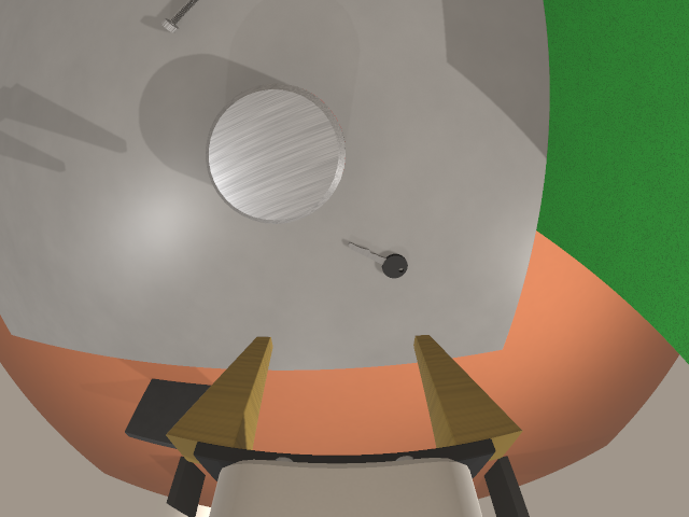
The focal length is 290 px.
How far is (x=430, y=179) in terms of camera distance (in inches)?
7.74

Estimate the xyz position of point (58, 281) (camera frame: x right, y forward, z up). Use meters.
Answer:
(-0.342, 0.228, -0.028)

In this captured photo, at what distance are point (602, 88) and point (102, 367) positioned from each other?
2596mm

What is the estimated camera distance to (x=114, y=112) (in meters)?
0.160

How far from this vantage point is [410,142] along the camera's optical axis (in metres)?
0.185

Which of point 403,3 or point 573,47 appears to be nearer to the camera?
point 403,3

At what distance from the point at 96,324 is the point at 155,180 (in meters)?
0.218

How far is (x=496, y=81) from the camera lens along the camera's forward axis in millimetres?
162

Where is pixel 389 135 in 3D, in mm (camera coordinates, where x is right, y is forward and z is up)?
(30, 182, 83)

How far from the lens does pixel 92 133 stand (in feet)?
0.539

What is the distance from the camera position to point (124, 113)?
0.162 meters

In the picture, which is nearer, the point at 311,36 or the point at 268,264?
the point at 311,36

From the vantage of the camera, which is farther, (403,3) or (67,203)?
(67,203)

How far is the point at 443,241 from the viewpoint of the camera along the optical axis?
21.9cm

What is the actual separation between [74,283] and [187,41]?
0.920ft

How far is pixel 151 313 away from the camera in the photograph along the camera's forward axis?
0.246 meters

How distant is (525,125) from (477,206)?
0.252 feet
